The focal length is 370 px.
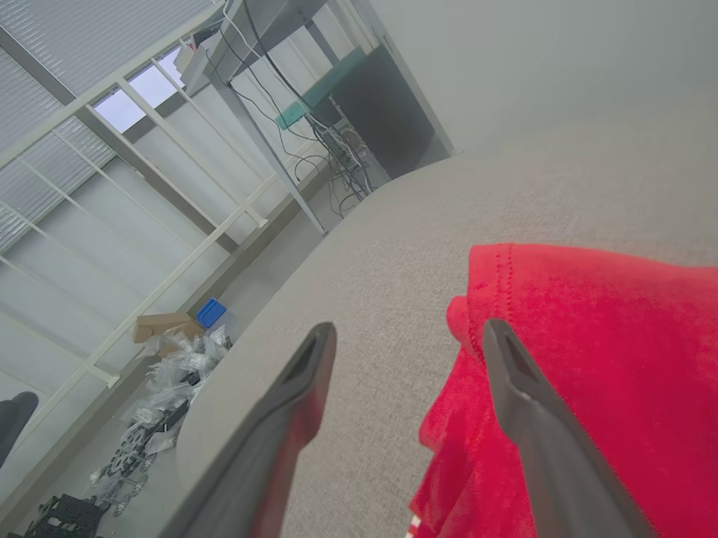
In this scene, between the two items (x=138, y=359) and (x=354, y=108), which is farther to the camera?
(x=138, y=359)

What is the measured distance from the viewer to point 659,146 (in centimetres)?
22.9

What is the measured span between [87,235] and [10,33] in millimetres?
907

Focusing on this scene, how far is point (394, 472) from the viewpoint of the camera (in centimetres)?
19.0

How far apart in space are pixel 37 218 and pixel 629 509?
242.8cm

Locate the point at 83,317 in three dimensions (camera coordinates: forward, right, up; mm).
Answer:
(2043, -1415, -259)

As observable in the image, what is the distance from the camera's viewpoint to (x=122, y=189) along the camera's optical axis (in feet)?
6.759

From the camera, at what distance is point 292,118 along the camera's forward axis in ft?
4.009

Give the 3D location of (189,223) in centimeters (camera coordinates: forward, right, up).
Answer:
(223.5, -94.7, 25.3)

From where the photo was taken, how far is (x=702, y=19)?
412mm

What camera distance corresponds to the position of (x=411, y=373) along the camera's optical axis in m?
0.230

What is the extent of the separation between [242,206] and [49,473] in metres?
1.595

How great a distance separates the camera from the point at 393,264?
1.155 feet

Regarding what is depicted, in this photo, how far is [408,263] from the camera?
335 millimetres

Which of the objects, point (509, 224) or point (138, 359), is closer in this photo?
point (509, 224)

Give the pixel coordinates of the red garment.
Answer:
(673, 359)

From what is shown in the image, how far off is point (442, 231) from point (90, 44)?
231.9cm

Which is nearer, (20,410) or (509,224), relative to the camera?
(20,410)
